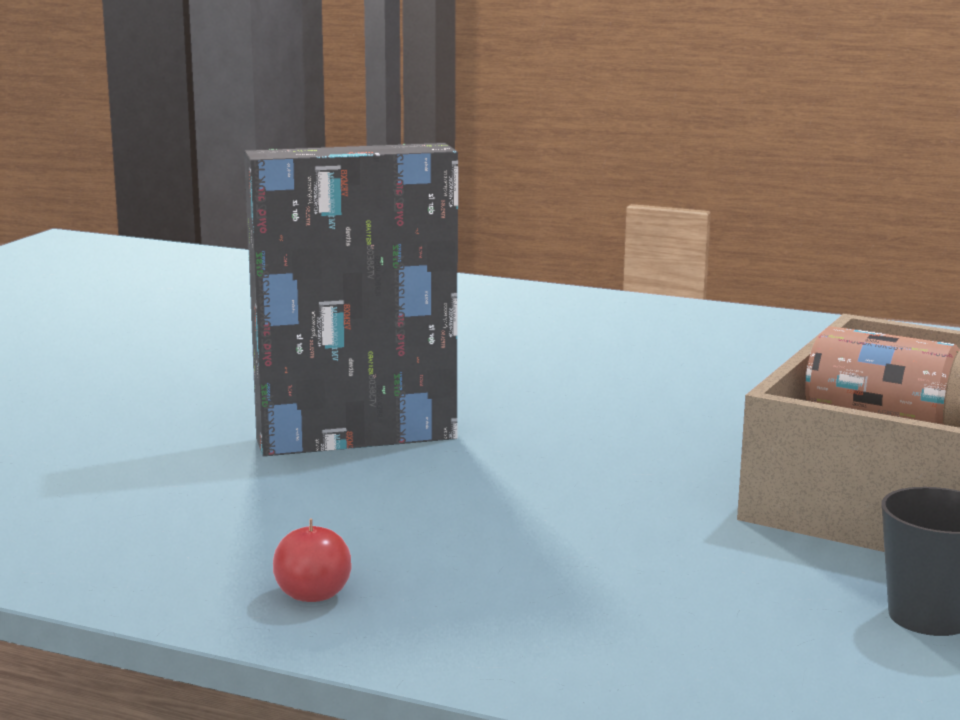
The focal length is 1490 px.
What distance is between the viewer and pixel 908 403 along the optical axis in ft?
4.37

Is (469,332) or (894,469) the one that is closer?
(894,469)

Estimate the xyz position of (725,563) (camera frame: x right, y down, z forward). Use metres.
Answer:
(0.208, 0.173, 1.262)

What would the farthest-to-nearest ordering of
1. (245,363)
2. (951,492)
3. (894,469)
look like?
(245,363) → (894,469) → (951,492)

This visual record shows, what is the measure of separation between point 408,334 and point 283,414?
148mm

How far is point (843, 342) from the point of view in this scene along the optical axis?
137.1 centimetres

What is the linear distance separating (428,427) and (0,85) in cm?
378.2

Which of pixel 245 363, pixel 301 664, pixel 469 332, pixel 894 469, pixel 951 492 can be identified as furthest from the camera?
pixel 469 332

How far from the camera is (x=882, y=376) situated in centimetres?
134.2

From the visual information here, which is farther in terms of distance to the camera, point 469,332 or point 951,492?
point 469,332

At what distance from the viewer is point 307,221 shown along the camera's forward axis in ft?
4.68

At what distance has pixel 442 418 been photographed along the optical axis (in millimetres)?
1525

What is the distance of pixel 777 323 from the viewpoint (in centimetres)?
194.7

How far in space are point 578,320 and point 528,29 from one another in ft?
8.24

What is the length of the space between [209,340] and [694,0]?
8.699 ft

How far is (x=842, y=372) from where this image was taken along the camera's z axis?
53.50 inches

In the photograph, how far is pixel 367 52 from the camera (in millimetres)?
2595

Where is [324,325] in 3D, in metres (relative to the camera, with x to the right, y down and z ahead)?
(-0.153, -0.034, 1.461)

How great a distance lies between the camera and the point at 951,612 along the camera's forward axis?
44.63 inches

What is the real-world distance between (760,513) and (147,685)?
1.27 m

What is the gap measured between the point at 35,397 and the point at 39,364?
4.75 inches

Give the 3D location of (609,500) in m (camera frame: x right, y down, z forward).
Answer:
(0.121, 0.131, 1.388)

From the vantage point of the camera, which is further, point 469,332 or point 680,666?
point 469,332
